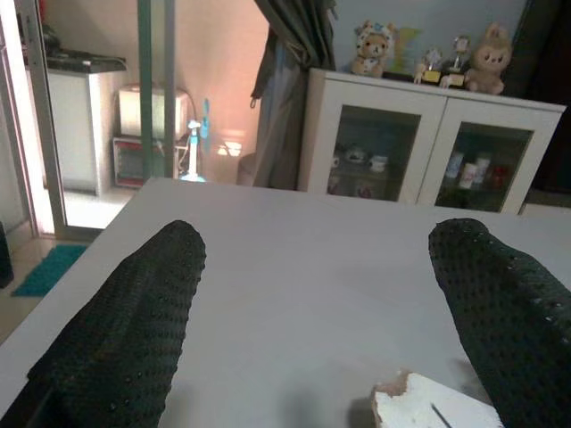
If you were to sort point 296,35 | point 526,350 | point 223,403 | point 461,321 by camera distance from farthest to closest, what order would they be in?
point 296,35
point 223,403
point 461,321
point 526,350

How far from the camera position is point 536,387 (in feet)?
0.205

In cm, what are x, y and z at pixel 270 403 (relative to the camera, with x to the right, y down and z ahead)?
(-0.9, 12.1, 22.5)

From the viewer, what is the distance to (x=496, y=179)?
1120 millimetres

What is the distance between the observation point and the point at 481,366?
77 mm

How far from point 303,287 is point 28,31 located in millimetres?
1425

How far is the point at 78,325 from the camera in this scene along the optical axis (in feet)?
0.201

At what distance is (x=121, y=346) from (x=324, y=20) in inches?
49.92

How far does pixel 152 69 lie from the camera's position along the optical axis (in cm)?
130.0

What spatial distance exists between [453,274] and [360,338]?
0.218 m

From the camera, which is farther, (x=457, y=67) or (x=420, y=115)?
(x=457, y=67)

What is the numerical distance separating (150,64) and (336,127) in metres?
0.746

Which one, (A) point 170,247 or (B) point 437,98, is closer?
(A) point 170,247

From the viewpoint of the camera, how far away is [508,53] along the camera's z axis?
3.987 ft

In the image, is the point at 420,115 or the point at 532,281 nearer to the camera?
the point at 532,281

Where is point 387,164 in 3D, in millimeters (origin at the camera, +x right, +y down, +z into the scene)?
(311, -142, 1101)

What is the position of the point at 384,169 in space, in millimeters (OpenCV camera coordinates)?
(302, -126, 1106)

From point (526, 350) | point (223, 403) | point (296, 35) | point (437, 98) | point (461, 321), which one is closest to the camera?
point (526, 350)

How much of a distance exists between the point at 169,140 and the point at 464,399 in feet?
4.422

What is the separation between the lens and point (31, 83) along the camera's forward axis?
50.54 inches

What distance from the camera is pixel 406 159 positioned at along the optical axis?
3.508 feet

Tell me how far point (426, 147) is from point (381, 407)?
95.6 centimetres

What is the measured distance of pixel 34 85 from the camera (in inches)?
50.63
